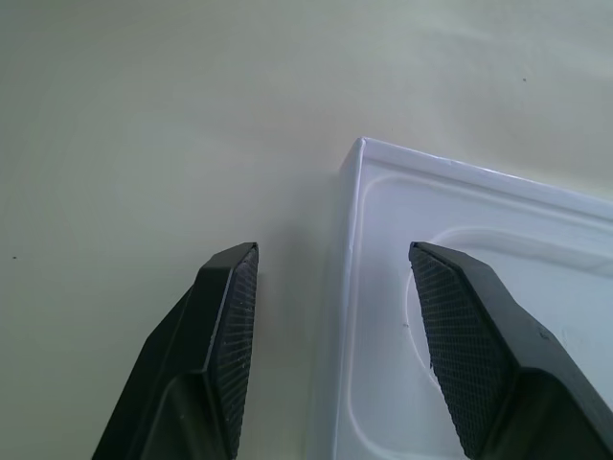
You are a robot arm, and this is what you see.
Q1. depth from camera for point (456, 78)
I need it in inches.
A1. Close to 6.6in.

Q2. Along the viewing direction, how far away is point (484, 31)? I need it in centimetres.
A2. About 19.0cm from the camera.

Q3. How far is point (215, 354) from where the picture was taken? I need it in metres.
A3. It's about 0.060m away.

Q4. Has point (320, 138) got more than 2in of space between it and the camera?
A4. Yes

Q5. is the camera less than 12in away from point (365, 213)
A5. Yes

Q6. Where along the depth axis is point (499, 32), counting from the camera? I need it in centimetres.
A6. Estimated at 19.2cm.

